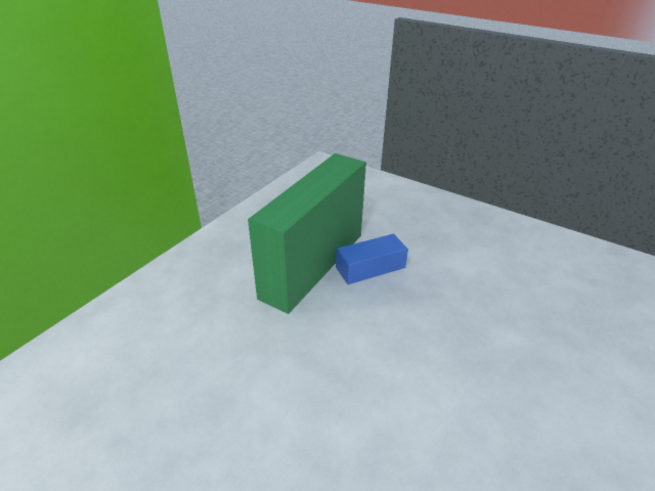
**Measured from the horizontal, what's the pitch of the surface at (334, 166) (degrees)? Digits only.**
0

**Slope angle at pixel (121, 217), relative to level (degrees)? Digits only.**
90

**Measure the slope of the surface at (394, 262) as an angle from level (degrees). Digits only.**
90

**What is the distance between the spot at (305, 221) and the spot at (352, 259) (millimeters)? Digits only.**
85

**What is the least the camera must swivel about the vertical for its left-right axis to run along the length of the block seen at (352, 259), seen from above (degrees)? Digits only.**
24

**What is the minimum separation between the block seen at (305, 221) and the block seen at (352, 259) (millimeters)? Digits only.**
4

